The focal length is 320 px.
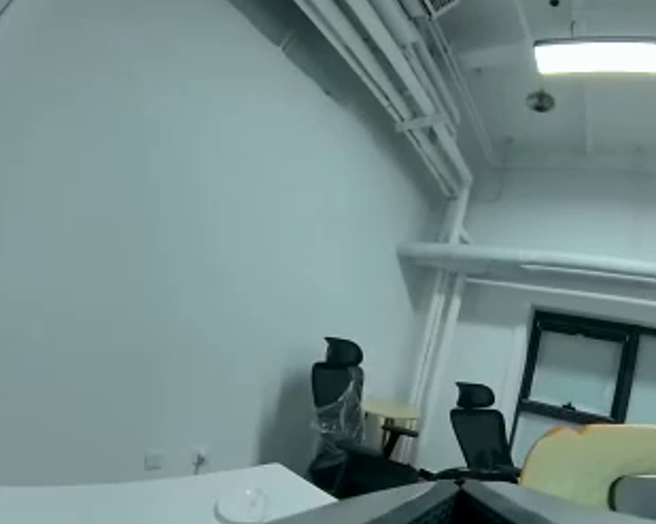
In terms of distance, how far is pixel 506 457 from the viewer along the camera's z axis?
1524 mm

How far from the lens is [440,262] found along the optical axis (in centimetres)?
264.1

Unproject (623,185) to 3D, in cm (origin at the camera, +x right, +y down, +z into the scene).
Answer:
(247.8, -82.3, 203.2)

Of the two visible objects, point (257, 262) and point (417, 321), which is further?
point (417, 321)

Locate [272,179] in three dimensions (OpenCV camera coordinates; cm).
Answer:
(-33.0, -48.1, 198.5)

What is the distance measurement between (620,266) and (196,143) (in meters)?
2.556

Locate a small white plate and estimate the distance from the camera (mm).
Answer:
(243, 508), 653 mm

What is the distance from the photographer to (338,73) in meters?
2.300

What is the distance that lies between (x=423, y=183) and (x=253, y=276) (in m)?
2.056

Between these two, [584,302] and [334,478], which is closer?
[334,478]

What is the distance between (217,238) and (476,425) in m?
1.816

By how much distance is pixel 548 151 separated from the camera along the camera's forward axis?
2.635 meters

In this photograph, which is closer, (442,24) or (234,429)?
(234,429)

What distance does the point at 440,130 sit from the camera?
2.292 meters

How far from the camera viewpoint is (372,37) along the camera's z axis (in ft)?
5.749

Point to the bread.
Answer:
(631, 461)

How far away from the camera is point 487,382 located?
2.342m

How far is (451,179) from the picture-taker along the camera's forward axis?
282.5cm

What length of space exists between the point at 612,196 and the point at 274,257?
9.101 feet
